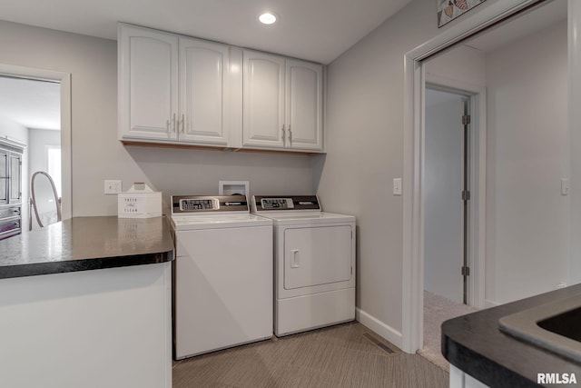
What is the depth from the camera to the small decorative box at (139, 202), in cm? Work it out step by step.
Edge pixels: (117, 200), (162, 200)
True size across the view ≈ 33.8 cm
Apparent size = 162 − 117 = 45 px
Focal length ≈ 300 px
Depth = focal length × true size ÷ apparent size = 300 × 33.8 ÷ 45 = 225.3 cm
